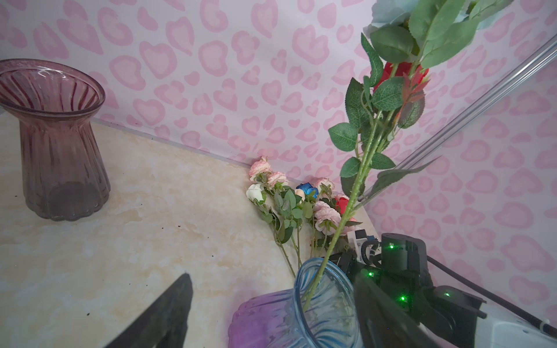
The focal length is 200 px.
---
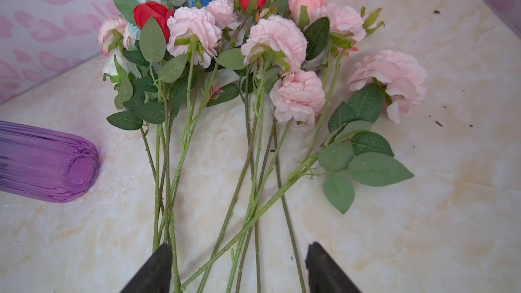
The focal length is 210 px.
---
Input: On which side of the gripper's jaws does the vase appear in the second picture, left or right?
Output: left
